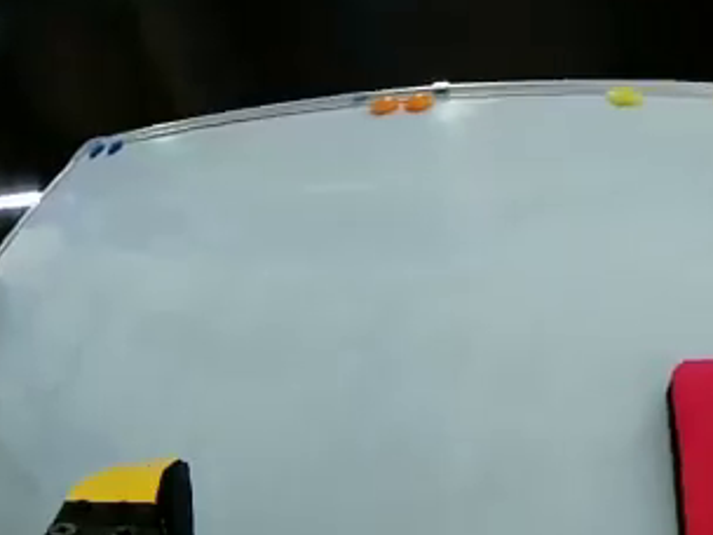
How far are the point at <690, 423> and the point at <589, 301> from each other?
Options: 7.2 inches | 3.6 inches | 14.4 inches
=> 3.6 inches
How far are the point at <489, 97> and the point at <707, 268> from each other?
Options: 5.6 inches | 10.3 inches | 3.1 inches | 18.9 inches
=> 10.3 inches
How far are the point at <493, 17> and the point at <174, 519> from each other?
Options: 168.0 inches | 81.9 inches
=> 81.9 inches
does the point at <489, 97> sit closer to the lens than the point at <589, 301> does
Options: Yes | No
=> No
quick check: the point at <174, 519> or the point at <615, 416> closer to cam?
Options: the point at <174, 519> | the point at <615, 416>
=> the point at <174, 519>
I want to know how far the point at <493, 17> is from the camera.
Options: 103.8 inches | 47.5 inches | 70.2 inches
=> 70.2 inches
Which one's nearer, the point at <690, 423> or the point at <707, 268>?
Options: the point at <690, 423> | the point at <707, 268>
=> the point at <690, 423>
